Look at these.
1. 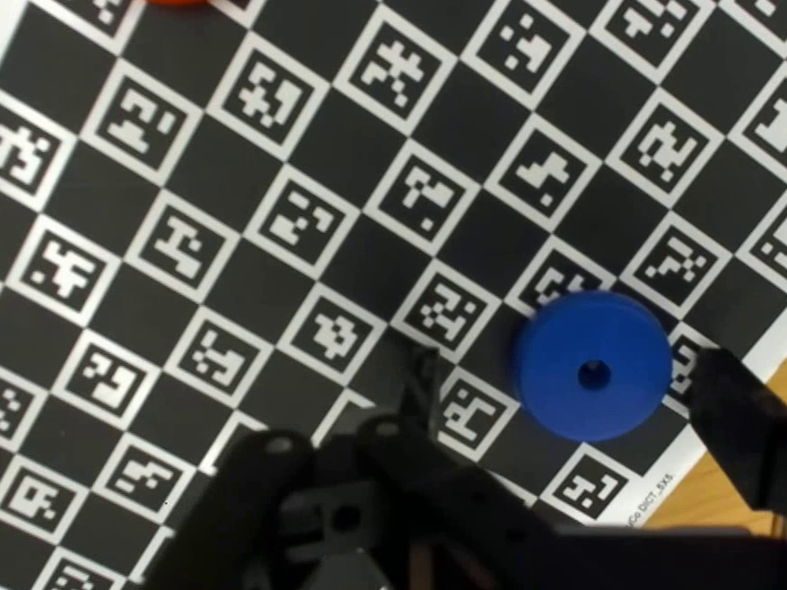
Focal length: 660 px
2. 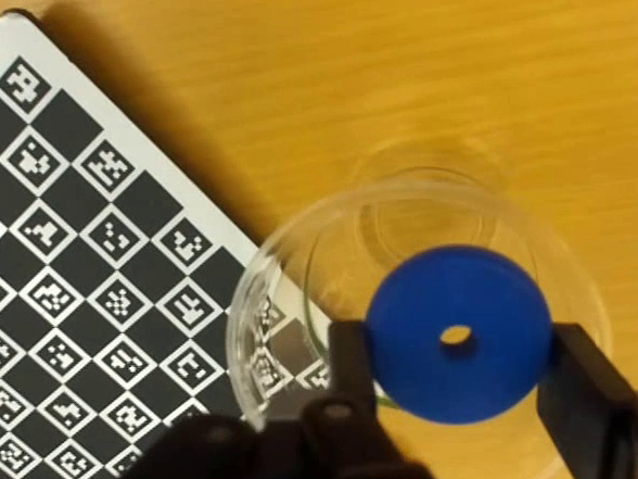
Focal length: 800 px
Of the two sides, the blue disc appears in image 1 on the right.
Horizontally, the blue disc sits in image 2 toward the right.
